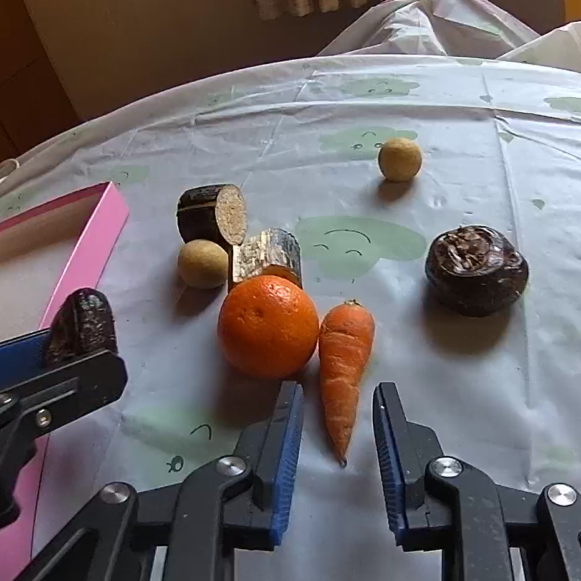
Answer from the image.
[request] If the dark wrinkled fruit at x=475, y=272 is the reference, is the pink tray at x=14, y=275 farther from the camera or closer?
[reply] farther
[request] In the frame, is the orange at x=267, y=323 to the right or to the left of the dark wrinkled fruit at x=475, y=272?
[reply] left
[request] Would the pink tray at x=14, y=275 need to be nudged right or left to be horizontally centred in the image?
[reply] right
